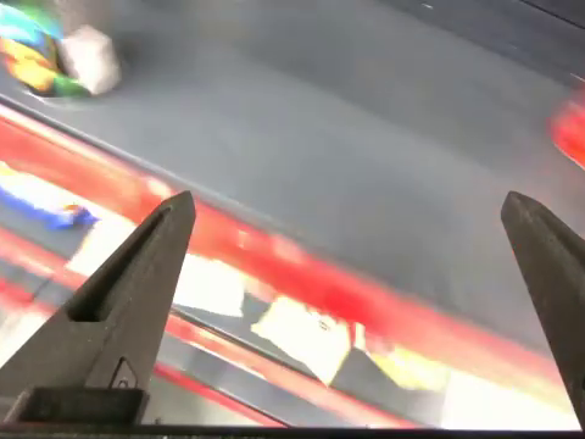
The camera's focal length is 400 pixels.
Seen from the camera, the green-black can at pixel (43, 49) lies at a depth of 24.3 cm.
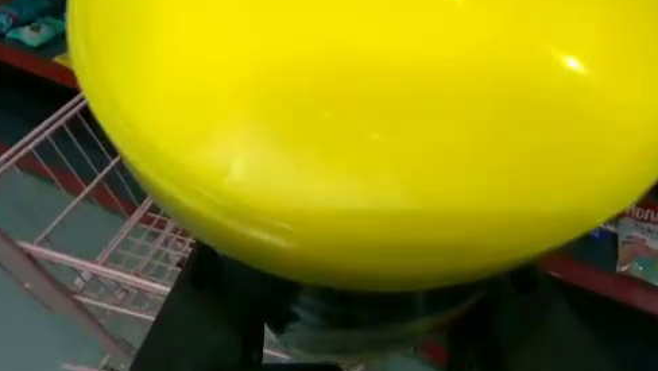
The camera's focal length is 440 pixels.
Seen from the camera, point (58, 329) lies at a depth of 114.3 cm.
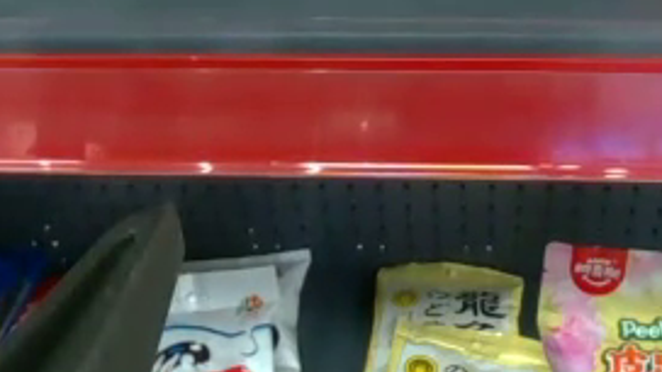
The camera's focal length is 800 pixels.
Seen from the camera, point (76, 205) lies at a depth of 76.8 cm.
